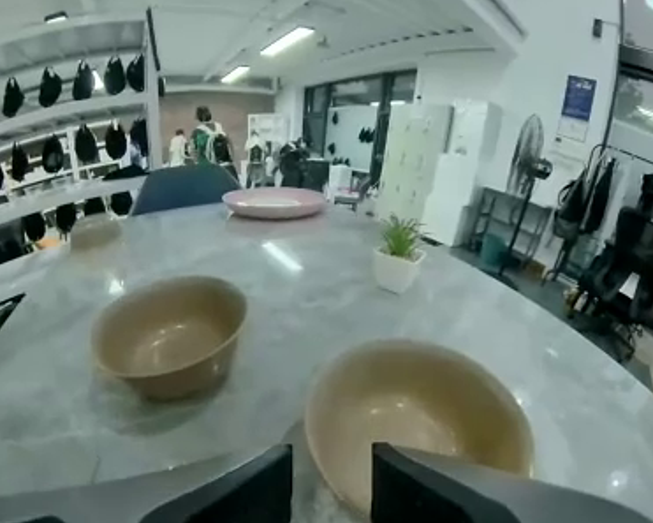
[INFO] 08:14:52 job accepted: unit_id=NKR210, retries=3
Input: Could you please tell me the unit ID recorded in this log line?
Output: NKR210
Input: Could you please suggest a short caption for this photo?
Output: Tabletop in a busy workspace
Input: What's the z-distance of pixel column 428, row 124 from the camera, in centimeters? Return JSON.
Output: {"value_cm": 300.6}
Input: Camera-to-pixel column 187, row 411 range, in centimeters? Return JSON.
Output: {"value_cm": 14.8}
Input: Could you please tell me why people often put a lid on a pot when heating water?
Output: A lid keeps heat and steam in, so the water boils sooner.
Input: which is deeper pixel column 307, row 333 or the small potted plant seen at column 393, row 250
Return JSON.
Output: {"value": "small potted plant seen at column 393, row 250"}
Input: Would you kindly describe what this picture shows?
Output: A gripper reaches over a shiny grey table holding two tan bowls, a pink plate and a little potted plant, with shelves, lockers, a fan and people in the room behind.
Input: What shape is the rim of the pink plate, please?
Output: The rim of the pink plate is round.
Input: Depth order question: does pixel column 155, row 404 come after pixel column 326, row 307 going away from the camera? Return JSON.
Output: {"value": false}
